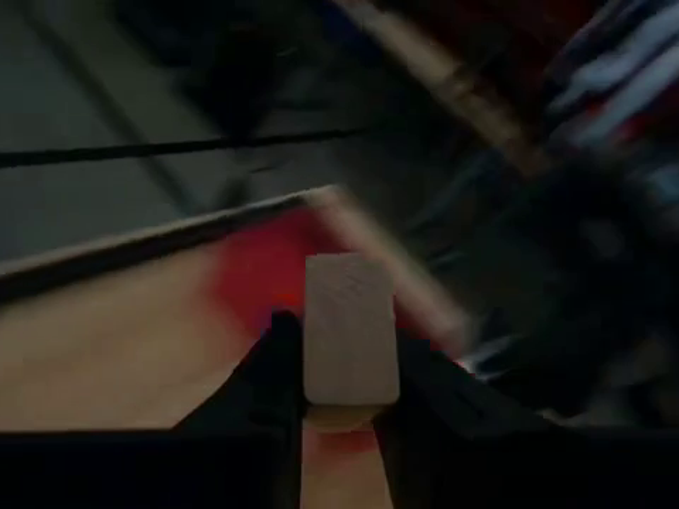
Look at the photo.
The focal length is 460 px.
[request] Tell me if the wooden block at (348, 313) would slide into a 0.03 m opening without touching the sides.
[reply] yep
